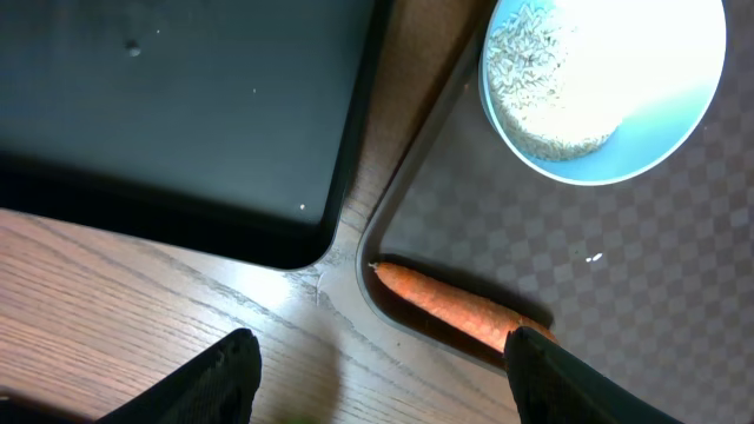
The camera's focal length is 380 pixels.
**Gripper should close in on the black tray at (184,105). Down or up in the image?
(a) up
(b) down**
a

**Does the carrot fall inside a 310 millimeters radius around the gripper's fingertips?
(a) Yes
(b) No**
a

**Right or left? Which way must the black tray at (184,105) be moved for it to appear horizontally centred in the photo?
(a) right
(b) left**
a

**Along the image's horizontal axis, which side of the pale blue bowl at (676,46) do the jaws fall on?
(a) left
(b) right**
a

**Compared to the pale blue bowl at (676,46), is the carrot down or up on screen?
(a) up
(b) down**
b

